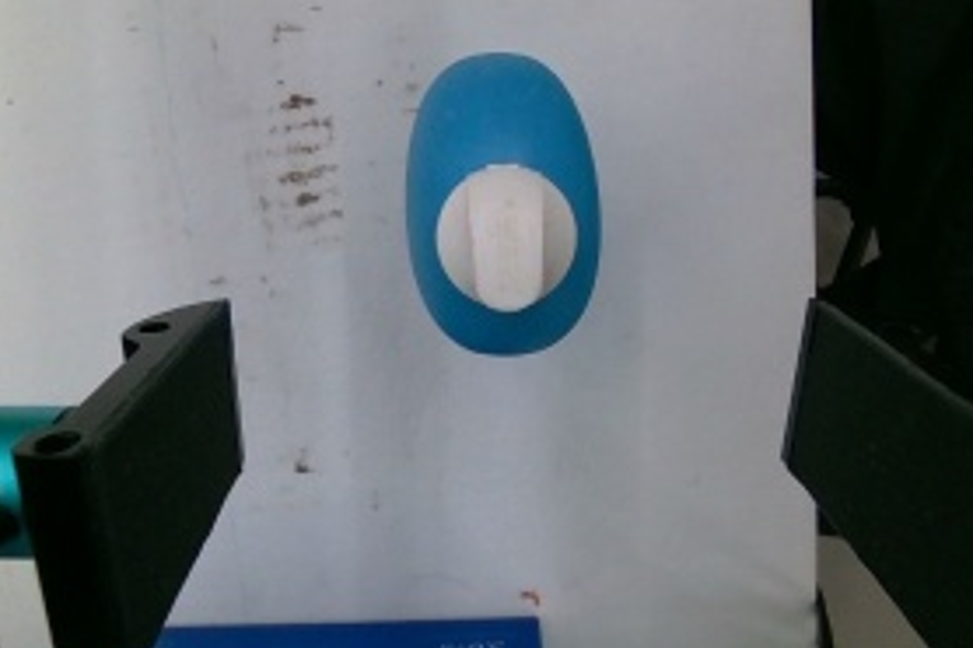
(1) How wide should I open the fingers to get around the white cap at 505,225? Reply in plain English.
Solution: To grasp the white cap at 505,225, the gripper must open about 3.3 cm.
